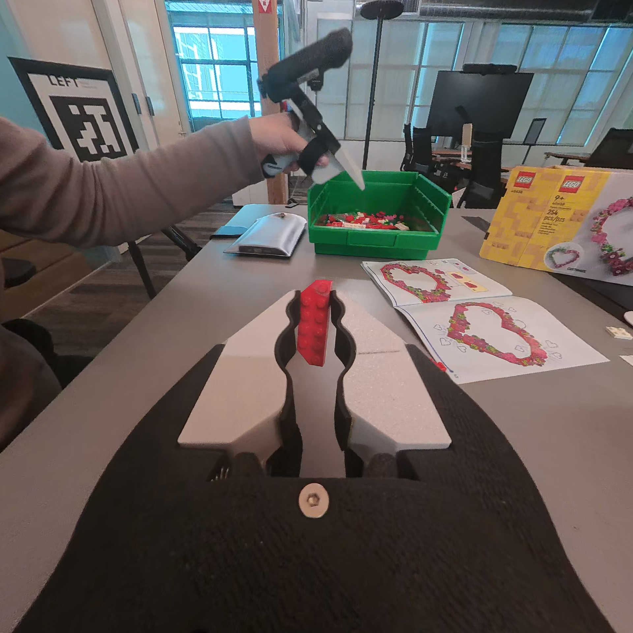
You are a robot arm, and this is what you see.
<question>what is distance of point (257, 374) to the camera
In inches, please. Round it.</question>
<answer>3 in</answer>
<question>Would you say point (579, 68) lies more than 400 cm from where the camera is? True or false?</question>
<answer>true</answer>
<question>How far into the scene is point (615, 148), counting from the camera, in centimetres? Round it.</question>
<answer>285 cm</answer>
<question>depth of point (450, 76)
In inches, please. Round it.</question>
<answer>179 in</answer>
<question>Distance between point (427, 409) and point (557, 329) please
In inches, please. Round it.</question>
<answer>13 in</answer>
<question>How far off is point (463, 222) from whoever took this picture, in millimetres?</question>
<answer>647 mm</answer>
